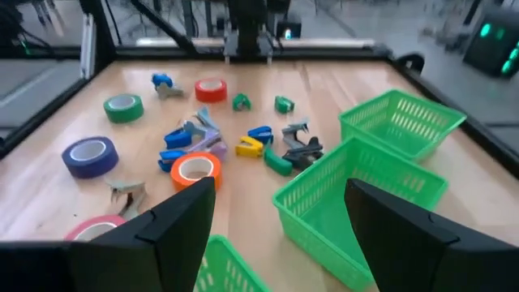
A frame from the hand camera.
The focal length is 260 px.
**Question:** Scanning the photo from its right edge to its left, does the centre come after or before the claw-shaped stapler remover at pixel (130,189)?
**Answer:** before

**Question:** Would an arrow drawn from the gripper pointing toward the orange tape roll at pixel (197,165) aim to the right or left?
**Answer:** left

**Question:** If someone crossed the orange tape roll over to the gripper's opposite side, would it move left or right as seen by the camera?
**Answer:** right

**Question:** A card covers exactly one half of the image, right or left. Which half must it be if the claw-shaped stapler remover is hidden?
**Answer:** left

